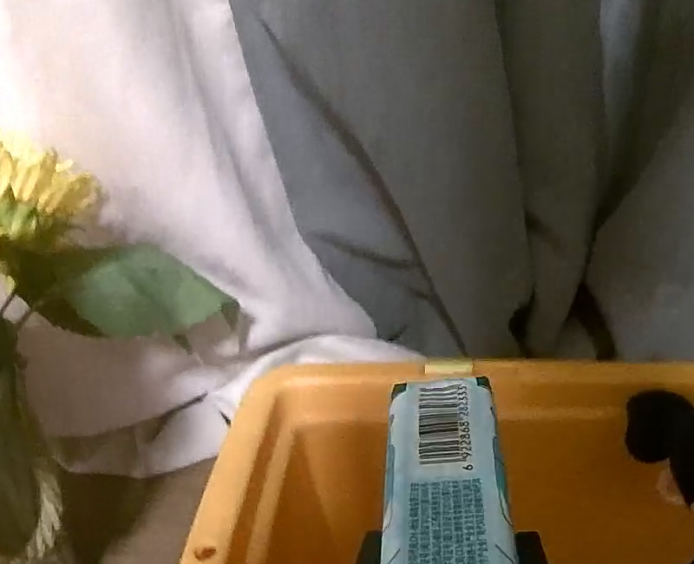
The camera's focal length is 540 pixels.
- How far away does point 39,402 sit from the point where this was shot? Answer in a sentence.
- Along the camera's viewing axis, point 39,402 is 32.4 cm out.
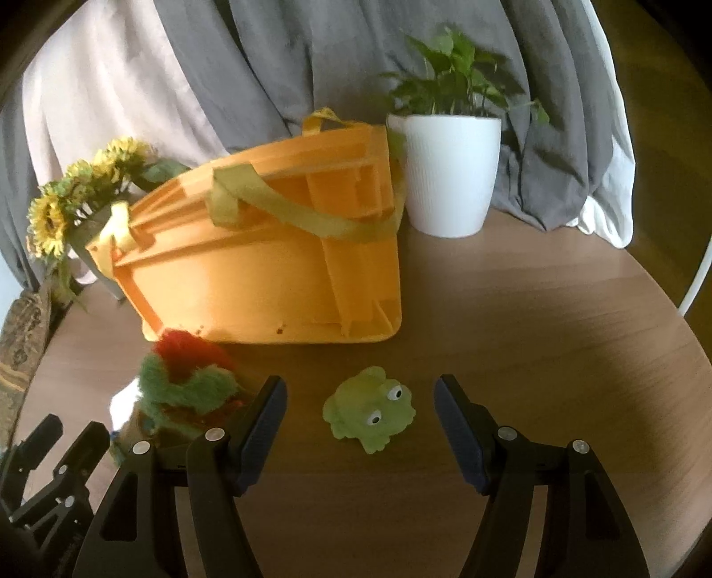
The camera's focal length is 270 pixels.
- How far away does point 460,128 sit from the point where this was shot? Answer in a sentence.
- Along the camera's viewing axis, point 460,128 is 21.8 cm out.
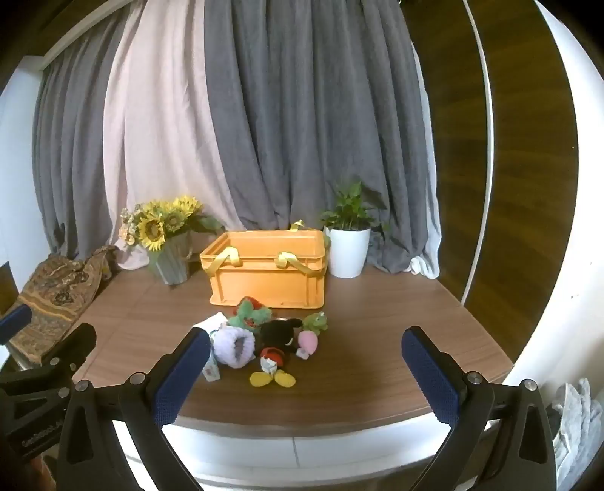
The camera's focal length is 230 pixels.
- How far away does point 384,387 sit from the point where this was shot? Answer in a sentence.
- Along the camera's viewing axis, point 384,387 is 33.9 cm out.
